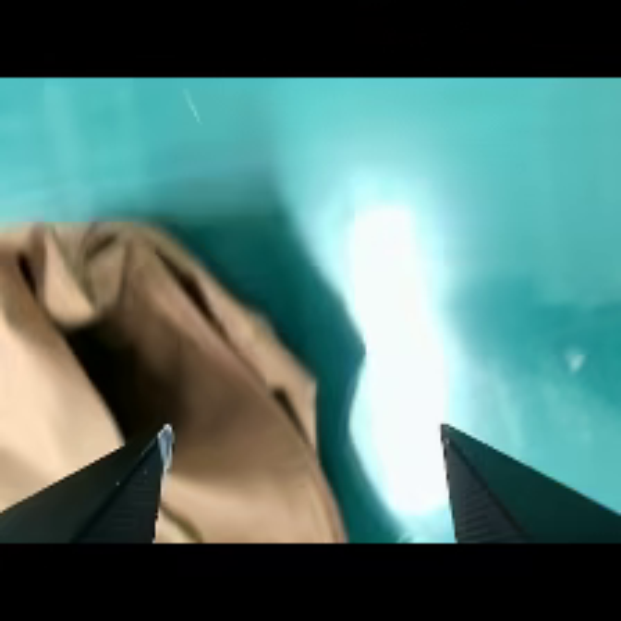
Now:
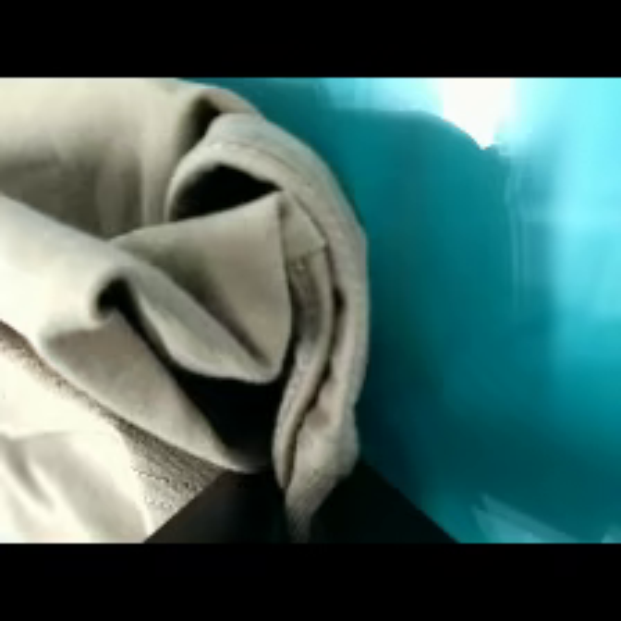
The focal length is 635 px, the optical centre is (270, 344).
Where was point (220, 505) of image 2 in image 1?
on the gripper
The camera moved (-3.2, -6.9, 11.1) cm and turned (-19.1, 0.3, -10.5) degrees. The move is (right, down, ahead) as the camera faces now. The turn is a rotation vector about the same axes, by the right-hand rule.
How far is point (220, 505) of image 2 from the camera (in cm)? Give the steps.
Match in image 1: it moves with the camera, so can't triangulate
Depth by eye ~ 11.7 cm
